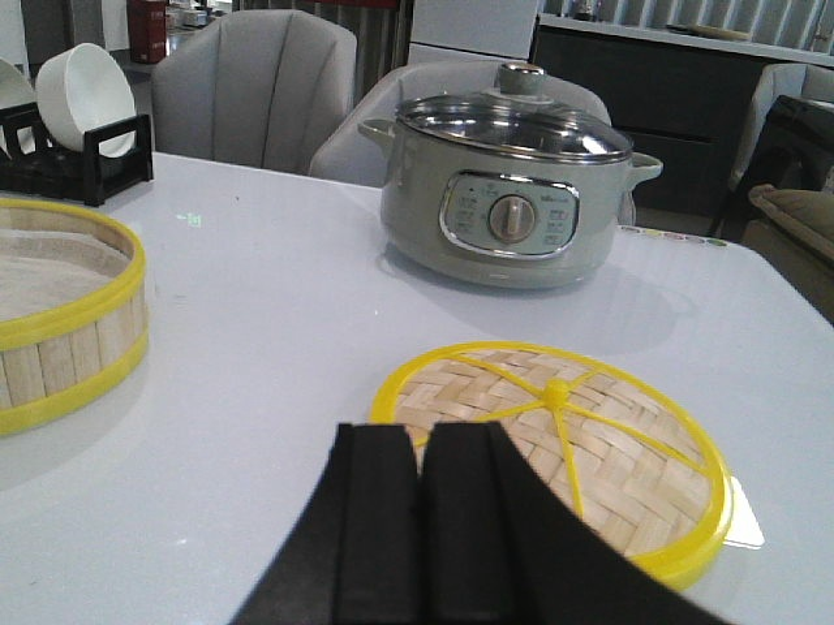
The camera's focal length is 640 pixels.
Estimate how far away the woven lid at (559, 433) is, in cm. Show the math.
True size: about 21.2 cm
Edges: (412, 360), (729, 519)
Apparent size = sqrt((729 - 412)^2 + (519 - 360)^2) = 355 px
Depth = focal length * true size / apparent size = 640 * 21.2 / 355 = 38.2 cm
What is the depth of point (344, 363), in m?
0.47
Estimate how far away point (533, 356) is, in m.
0.47
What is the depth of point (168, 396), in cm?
41.3
